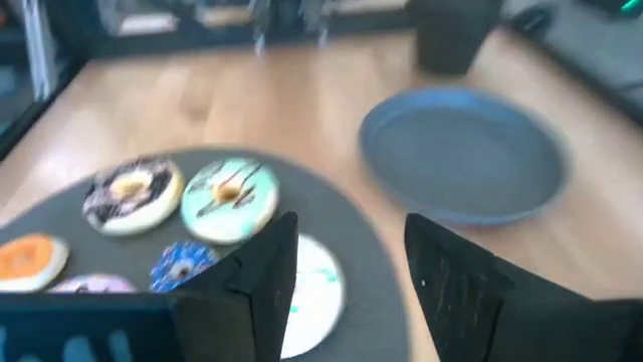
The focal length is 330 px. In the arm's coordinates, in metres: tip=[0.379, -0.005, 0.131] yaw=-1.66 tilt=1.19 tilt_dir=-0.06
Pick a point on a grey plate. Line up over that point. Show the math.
Grey plate: pixel (463, 159)
Where the gripper would land: below the image
Offset right in the image ≈ 0.124 m
Offset up in the image ≈ 0.189 m
Image right, in the arm's axes = (cos(yaw), sin(yaw)) = (cos(-1.66), sin(-1.66)) = (-0.089, -0.996)
Image up, in the arm's axes = (-sin(yaw), cos(yaw)) = (0.996, -0.089)
Move = offset right · image right + offset up · image up = 0.124 · (-0.089, -0.996) + 0.189 · (0.996, -0.089) = (0.177, -0.140) m
Goal = tip + move = (0.379, -0.005) + (0.177, -0.140) = (0.556, -0.145) m
Distance to move = √(0.177² + (-0.140)²) = 0.226 m
Lined up before moving (within 0.02 m)? 0.226 ≥ 0.02, so no
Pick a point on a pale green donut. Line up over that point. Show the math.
Pale green donut: pixel (224, 220)
Where the gripper would land: below the image
Offset right in the image ≈ -0.095 m
Offset up in the image ≈ 0.100 m
Image right, in the arm's axes = (cos(yaw), sin(yaw)) = (cos(-1.66), sin(-1.66)) = (-0.089, -0.996)
Image up, in the arm's axes = (-sin(yaw), cos(yaw)) = (0.996, -0.089)
Move = offset right · image right + offset up · image up = -0.095 · (-0.089, -0.996) + 0.100 · (0.996, -0.089) = (0.108, 0.086) m
Goal = tip + move = (0.379, -0.005) + (0.108, 0.086) = (0.487, 0.081) m
Distance to move = √(0.108² + 0.086²) = 0.138 m
Lined up before moving (within 0.02 m)? 0.138 ≥ 0.02, so no
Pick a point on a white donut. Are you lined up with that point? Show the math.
White donut: pixel (133, 199)
Where the gripper would land: below the image
Offset right in the image ≈ -0.180 m
Offset up in the image ≈ 0.124 m
Image right, in the arm's axes = (cos(yaw), sin(yaw)) = (cos(-1.66), sin(-1.66)) = (-0.089, -0.996)
Image up, in the arm's axes = (-sin(yaw), cos(yaw)) = (0.996, -0.089)
Move = offset right · image right + offset up · image up = -0.180 · (-0.089, -0.996) + 0.124 · (0.996, -0.089) = (0.140, 0.168) m
Goal = tip + move = (0.379, -0.005) + (0.140, 0.168) = (0.519, 0.163) m
Distance to move = √(0.140² + 0.168²) = 0.219 m
Lined up (within 0.02 m)? 0.219 ≥ 0.02, so no
